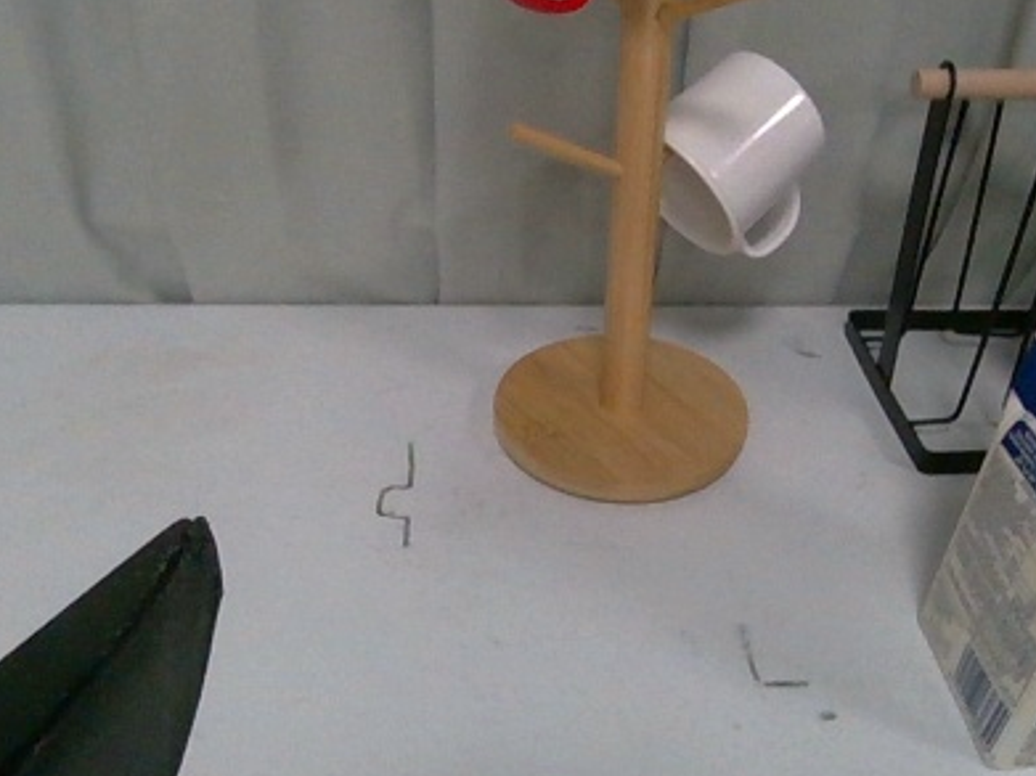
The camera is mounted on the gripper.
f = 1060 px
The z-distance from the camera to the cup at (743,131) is 17.8in.
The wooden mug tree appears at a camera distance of 20.0in.
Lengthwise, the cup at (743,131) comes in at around 3.5in.
